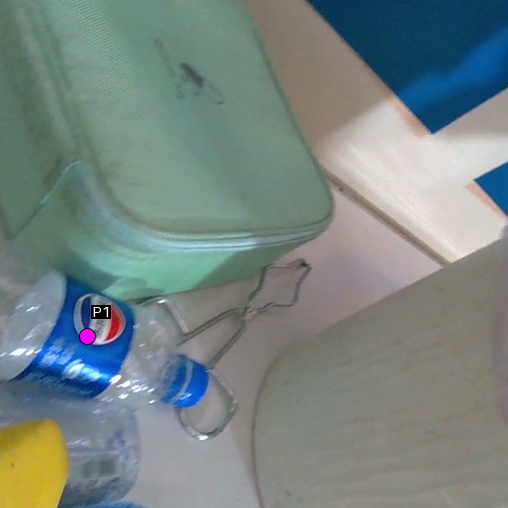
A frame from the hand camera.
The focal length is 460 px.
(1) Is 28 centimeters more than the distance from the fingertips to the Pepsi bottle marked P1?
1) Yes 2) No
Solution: 1
